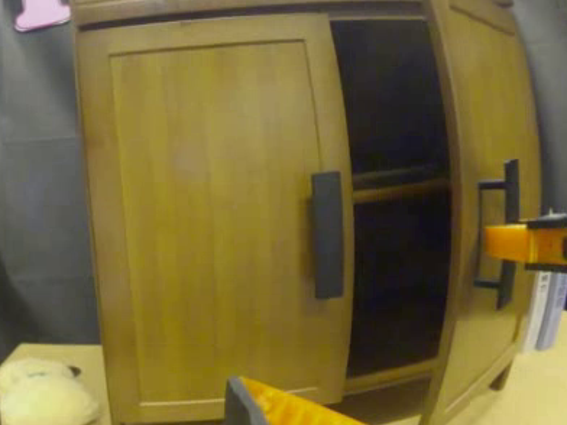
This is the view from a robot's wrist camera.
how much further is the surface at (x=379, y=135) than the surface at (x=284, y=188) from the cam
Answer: 411 mm
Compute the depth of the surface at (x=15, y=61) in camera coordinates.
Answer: 1098 mm
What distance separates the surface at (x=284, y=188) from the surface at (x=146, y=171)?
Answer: 153 mm
